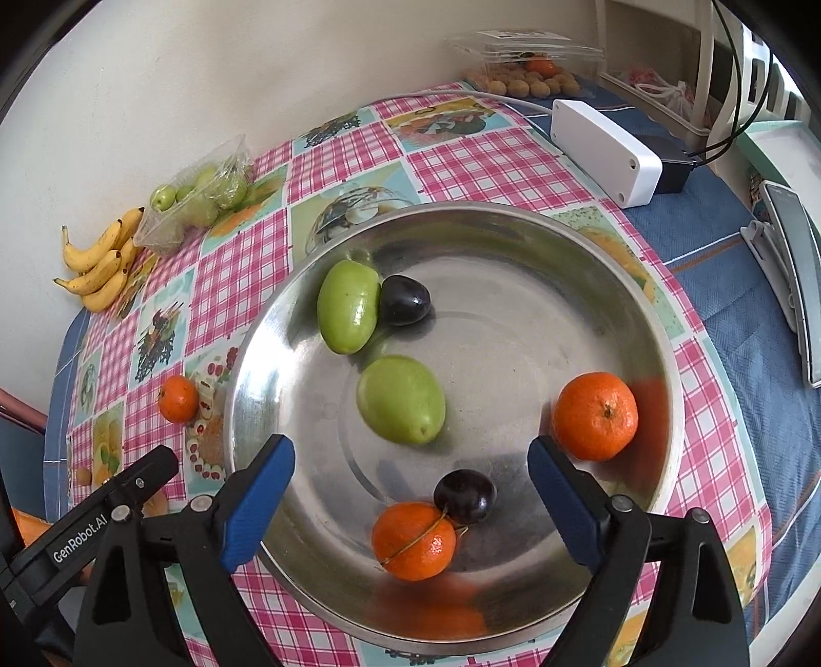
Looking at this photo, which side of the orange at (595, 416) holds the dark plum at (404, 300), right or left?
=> left
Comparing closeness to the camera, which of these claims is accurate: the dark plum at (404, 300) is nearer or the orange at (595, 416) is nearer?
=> the orange is nearer
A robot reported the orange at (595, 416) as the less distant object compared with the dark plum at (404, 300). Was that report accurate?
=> yes
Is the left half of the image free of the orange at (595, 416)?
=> yes
